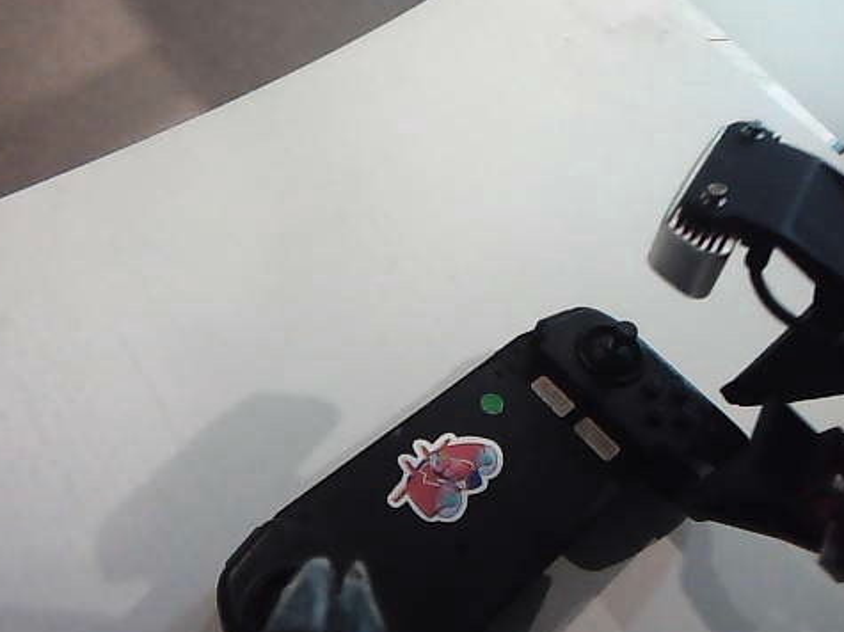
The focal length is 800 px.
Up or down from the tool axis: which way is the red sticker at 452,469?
down
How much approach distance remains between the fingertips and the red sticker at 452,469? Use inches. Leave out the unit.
7.1
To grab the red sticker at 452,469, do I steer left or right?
right
